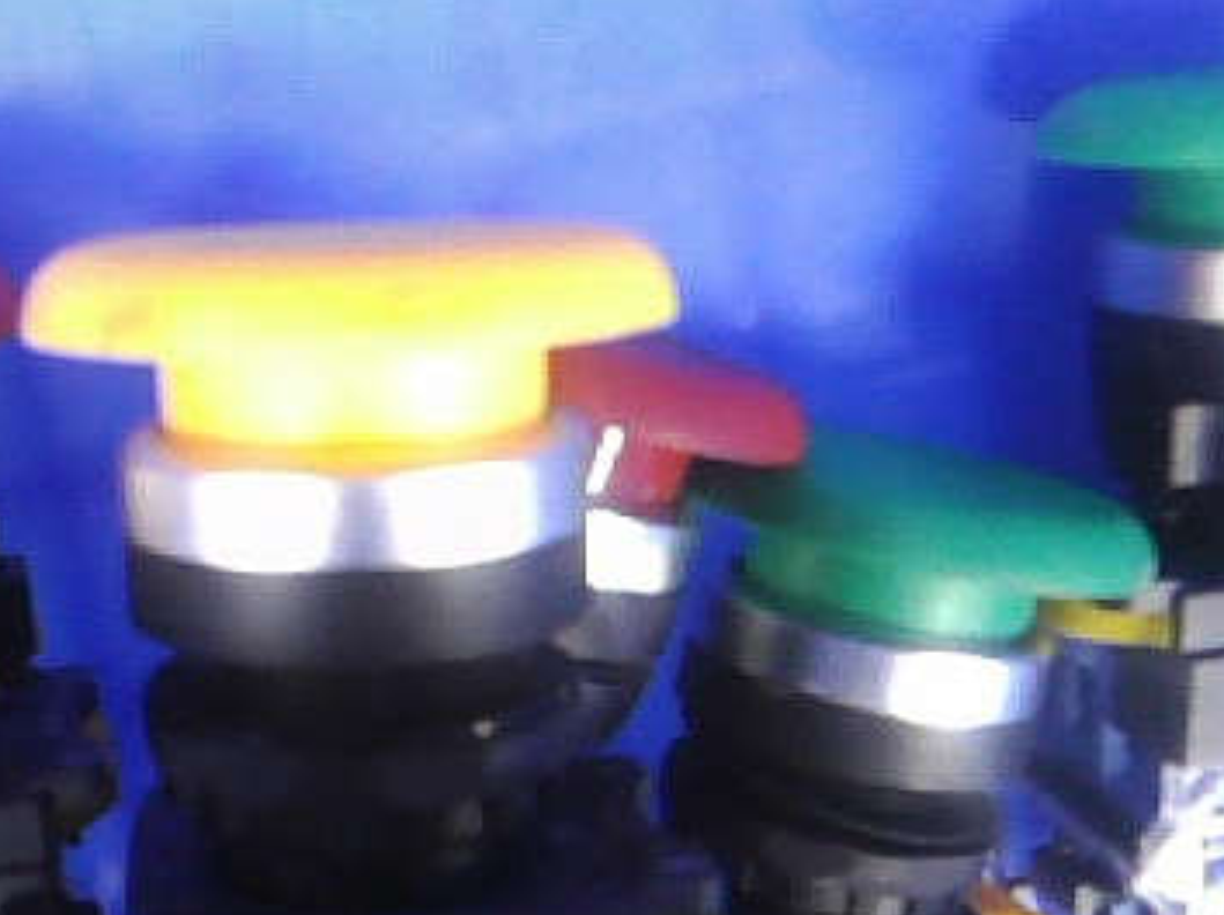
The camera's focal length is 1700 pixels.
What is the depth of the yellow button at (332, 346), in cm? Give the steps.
True size: about 3.4 cm
Edge pixels: (75, 355), (616, 338)
Size in pixels = sqrt((616 - 75)^2 + (355 - 338)^2) = 541 px
Distance from the camera = focal length * true size / size in pixels = 1700 * 3.4 / 541 = 10.7 cm
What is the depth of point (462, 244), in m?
0.11
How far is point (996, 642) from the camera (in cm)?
13.8
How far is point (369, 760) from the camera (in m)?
0.10
